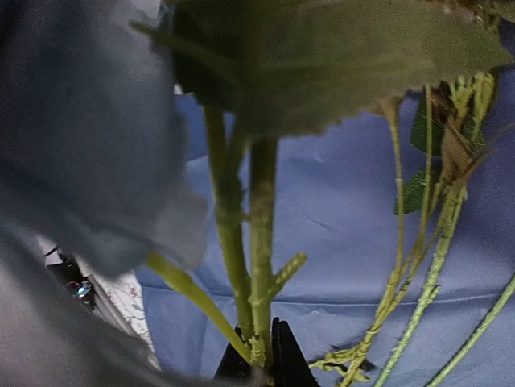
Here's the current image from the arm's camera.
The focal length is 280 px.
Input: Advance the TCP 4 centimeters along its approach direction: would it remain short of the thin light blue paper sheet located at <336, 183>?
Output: yes
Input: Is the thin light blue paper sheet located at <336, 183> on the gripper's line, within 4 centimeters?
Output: no
